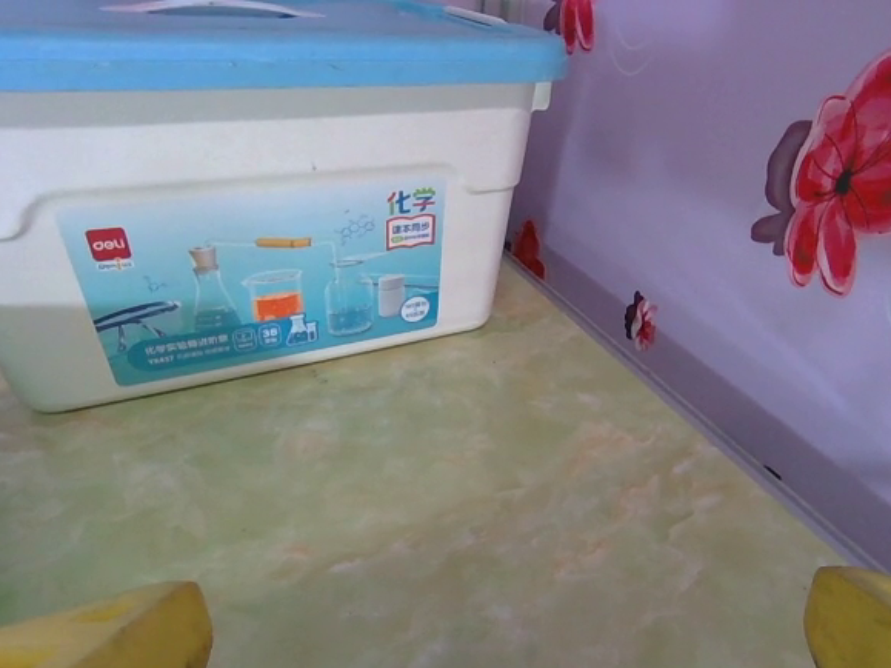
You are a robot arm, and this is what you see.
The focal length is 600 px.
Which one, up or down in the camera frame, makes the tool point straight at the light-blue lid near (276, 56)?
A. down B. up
B. up
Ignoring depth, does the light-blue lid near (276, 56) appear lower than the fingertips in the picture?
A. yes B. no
B. no
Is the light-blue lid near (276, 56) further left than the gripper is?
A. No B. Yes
B. Yes
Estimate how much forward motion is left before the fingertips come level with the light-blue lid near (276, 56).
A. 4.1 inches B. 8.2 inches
B. 8.2 inches
